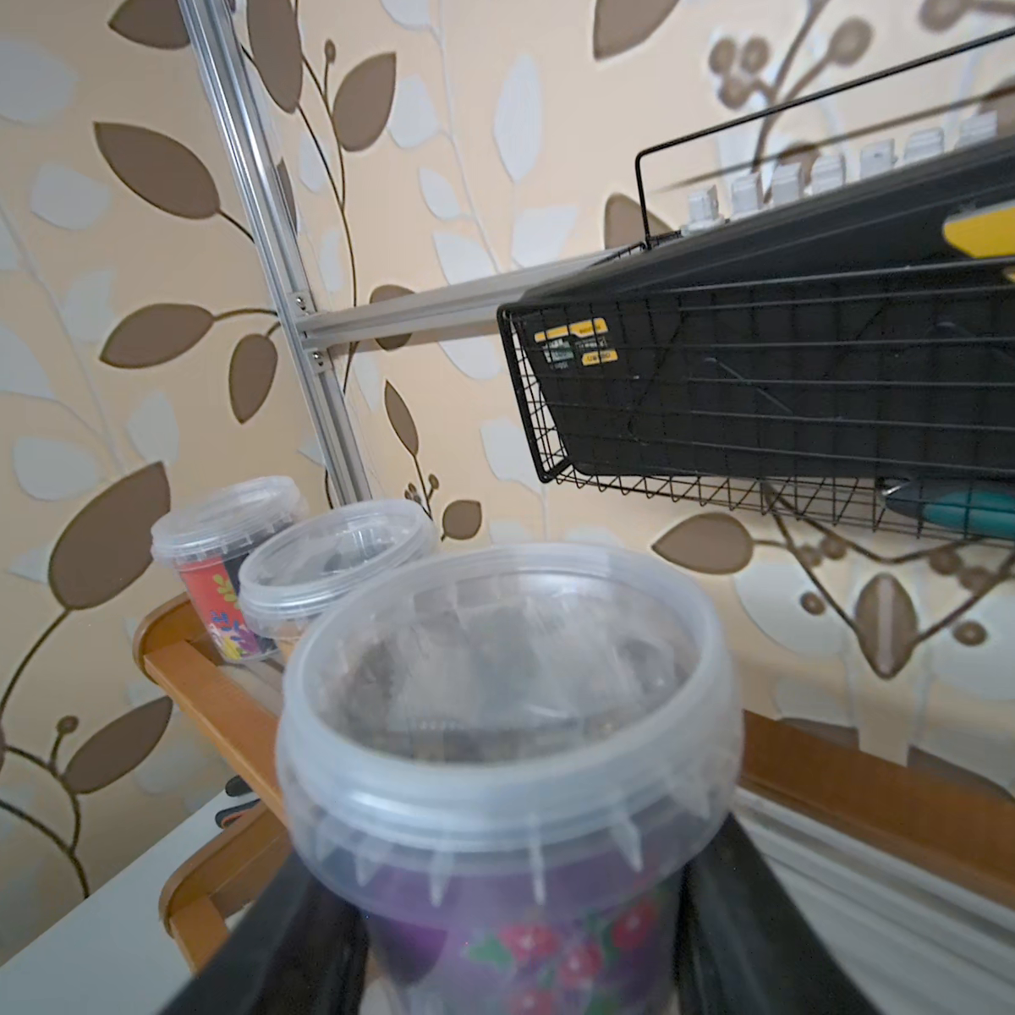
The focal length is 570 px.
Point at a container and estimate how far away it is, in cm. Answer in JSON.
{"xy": [325, 555], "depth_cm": 19.8}
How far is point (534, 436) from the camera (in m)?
0.286
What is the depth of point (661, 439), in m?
0.246
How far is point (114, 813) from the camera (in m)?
0.593
